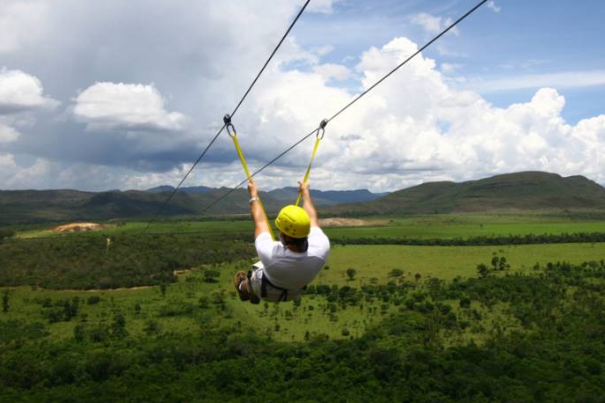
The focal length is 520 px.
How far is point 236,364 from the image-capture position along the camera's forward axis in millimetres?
38775

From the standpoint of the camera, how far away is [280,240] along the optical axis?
540 cm

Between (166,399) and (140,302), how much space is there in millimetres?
26403

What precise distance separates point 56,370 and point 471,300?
38412 millimetres

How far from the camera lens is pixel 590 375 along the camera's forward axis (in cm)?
3539

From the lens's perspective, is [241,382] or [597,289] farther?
[597,289]

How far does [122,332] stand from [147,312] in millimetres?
7362

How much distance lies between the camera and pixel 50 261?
256ft

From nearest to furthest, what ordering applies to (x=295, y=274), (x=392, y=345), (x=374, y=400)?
1. (x=295, y=274)
2. (x=374, y=400)
3. (x=392, y=345)

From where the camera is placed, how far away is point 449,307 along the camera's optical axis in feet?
164

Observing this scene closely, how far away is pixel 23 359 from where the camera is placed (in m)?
40.8

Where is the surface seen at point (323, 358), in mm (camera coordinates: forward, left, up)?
(39426, -1610, -11777)

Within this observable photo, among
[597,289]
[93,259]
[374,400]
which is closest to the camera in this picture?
[374,400]

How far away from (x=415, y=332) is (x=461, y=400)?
460 inches

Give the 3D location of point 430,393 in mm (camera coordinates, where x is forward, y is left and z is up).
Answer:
(34379, -8504, -12712)

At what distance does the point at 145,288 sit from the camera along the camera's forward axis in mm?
68311

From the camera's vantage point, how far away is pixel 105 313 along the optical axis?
54.7 meters

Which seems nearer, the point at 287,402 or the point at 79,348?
the point at 287,402

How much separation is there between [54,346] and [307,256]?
45222 mm

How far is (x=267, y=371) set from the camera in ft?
123

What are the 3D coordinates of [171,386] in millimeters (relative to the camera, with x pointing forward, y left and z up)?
(36434, 8797, -12559)

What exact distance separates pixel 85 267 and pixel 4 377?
131ft
